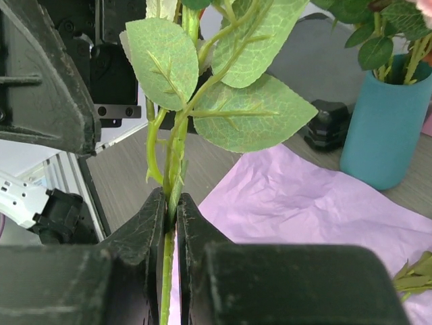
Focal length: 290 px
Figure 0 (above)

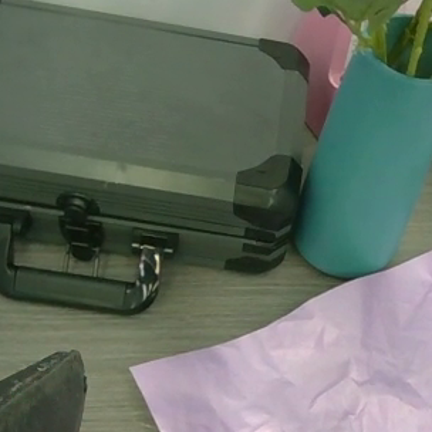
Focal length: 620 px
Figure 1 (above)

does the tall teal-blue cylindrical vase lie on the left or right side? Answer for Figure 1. right
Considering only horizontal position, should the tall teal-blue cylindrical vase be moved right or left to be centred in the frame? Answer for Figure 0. left
